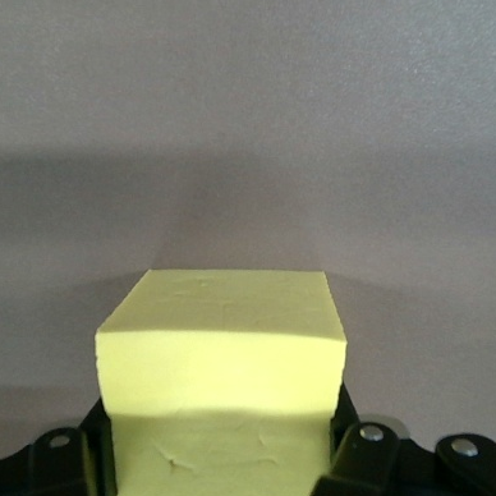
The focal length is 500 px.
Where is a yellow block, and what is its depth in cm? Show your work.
Pixel: (220, 363)
Endpoints: (101, 391), (338, 391)
Span in the image = 338 - 101 = 237 px
Real span ~ 5.8 cm
Distance = focal length * real span / span in the image = 500 * 5.8 / 237 = 12.2 cm
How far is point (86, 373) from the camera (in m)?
0.182
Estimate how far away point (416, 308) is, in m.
0.178
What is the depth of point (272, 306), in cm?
13.9
